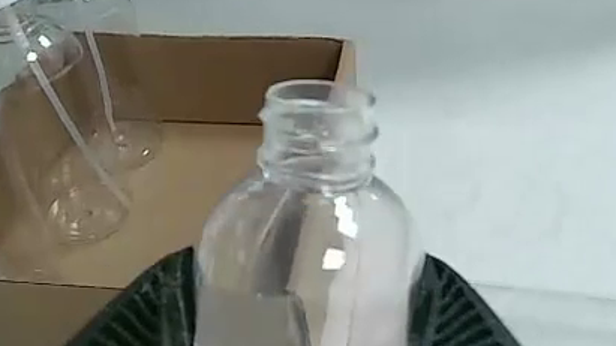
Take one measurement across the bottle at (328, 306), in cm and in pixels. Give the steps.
Actual span ≈ 3.9 cm
Edge pixels: (198, 302), (406, 309)
Apparent span = √((406 - 198)² + (309 - 302)²) = 208 px
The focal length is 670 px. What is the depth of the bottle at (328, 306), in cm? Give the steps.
Depth = focal length × actual span / apparent span = 670 × 3.9 / 208 = 12.6 cm
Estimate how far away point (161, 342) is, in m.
0.108
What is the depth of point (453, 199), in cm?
32.7
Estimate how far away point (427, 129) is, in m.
0.369
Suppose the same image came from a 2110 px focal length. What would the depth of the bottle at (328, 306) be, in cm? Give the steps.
Depth = focal length × actual span / apparent span = 2110 × 3.9 / 208 = 39.6 cm
